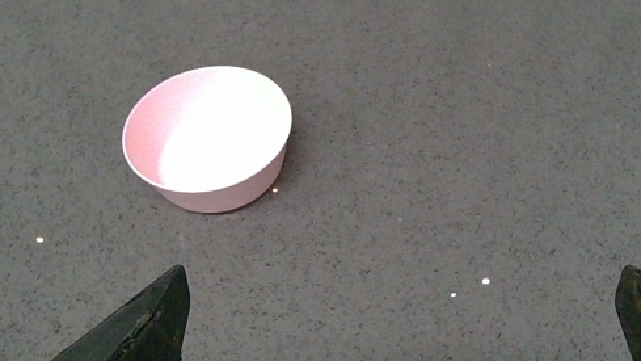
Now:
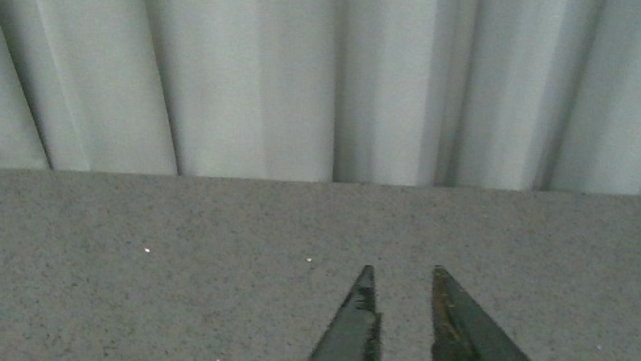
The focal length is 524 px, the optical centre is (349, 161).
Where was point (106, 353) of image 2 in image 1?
[69, 96]
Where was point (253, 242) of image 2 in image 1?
[190, 6]
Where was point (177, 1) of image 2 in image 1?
out of view
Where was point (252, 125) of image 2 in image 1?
out of view
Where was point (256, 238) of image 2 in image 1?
[193, 3]
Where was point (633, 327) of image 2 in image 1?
[521, 49]
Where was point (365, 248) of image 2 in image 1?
[292, 4]
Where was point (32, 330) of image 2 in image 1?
[2, 85]
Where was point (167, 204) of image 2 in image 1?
out of view
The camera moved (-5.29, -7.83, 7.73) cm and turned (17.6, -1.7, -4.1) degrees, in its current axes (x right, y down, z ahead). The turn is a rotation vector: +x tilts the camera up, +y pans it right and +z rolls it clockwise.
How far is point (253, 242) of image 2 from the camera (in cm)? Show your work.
In image 1: (190, 6)
Lens distortion: small
Without the rotation = (190, 6) rotated by (-17.6, 1.7, 4.1) degrees = (219, 162)
Disparity in y = 162 - 242 = -80 px
Pixels from centre = 162 - 161 = 1 px
Depth = (focal length * move down - pixels from centre * move ahead) / disparity = (524 * (-7.83) - 1 * 7.73) / (-80) = (-4102.92 - 7.73) / (-80) = -4110.65 / (-80) = 51.4 cm
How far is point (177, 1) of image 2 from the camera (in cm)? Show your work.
In image 1: out of view, so can't triangulate
Estimated depth ~ 49.1 cm
